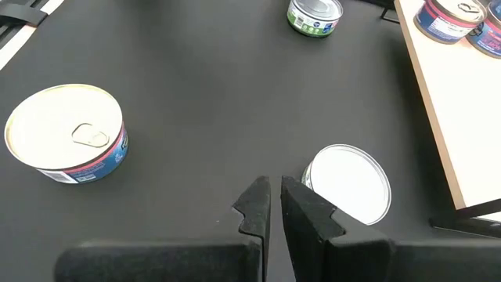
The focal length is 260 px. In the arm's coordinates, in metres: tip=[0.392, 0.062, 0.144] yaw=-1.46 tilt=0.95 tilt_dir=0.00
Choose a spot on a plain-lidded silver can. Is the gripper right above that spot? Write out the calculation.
Plain-lidded silver can: at (314, 15)
Where the gripper would land: (238, 250)
Offset right in the picture ≈ 0.099 m
Offset up in the picture ≈ 0.329 m
Picture right, in the arm's axes = (cos(yaw), sin(yaw)) = (cos(-1.46), sin(-1.46)) = (0.111, -0.994)
Picture up, in the arm's axes = (-sin(yaw), cos(yaw)) = (0.994, 0.111)
Move = offset right · picture right + offset up · picture up = 0.099 · (0.111, -0.994) + 0.329 · (0.994, 0.111) = (0.338, -0.062) m
Goal = tip + move = (0.392, 0.062) + (0.338, -0.062) = (0.730, 0.000) m
Length of the move = √(0.338² + (-0.062)²) = 0.344 m
Lined up (within 0.02 m)? 0.344 ≥ 0.02, so no
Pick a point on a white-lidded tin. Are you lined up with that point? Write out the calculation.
White-lidded tin: at (66, 138)
Where the gripper would land: (238, 250)
Offset right in the picture ≈ -0.151 m
Offset up in the picture ≈ 0.072 m
Picture right, in the arm's axes = (cos(yaw), sin(yaw)) = (cos(-1.46), sin(-1.46)) = (0.111, -0.994)
Picture up, in the arm's axes = (-sin(yaw), cos(yaw)) = (0.994, 0.111)
Move = offset right · picture right + offset up · picture up = -0.151 · (0.111, -0.994) + 0.072 · (0.994, 0.111) = (0.055, 0.158) m
Goal = tip + move = (0.392, 0.062) + (0.055, 0.158) = (0.447, 0.220) m
Length of the move = √(0.055² + 0.158²) = 0.167 m
Lined up (within 0.02 m)? 0.167 ≥ 0.02, so no
